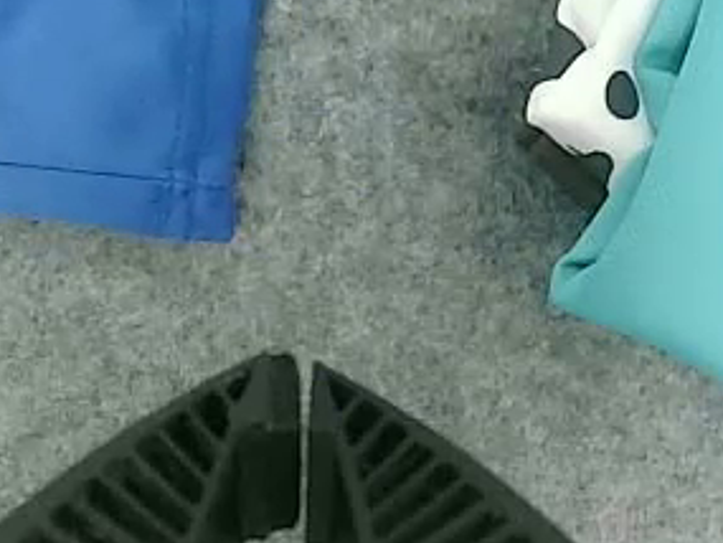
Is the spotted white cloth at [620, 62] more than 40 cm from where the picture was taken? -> no
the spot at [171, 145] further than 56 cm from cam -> no
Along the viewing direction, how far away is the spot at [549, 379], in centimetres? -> 27.4 cm
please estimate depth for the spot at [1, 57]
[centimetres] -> 23.6 cm
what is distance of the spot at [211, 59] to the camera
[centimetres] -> 24.5 cm
